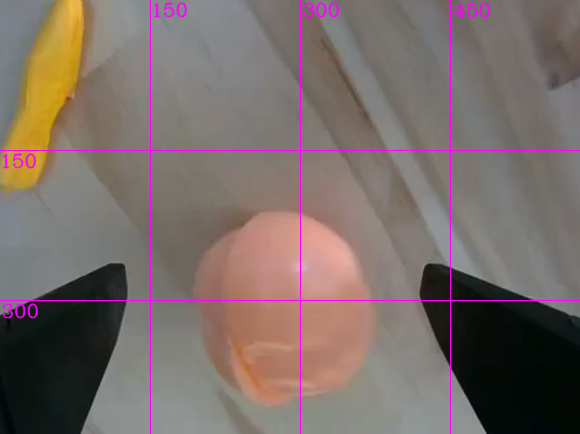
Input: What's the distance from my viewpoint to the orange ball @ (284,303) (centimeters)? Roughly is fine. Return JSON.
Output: {"estimate_cm": 11}
